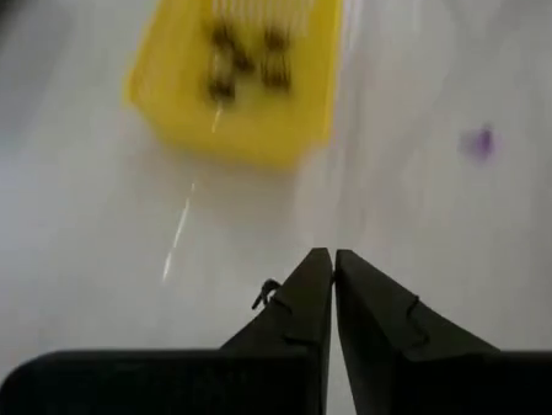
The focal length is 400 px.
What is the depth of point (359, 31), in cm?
34.1
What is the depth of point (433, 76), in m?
0.33
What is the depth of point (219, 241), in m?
0.24
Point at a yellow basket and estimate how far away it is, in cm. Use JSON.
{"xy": [287, 1], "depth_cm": 30.2}
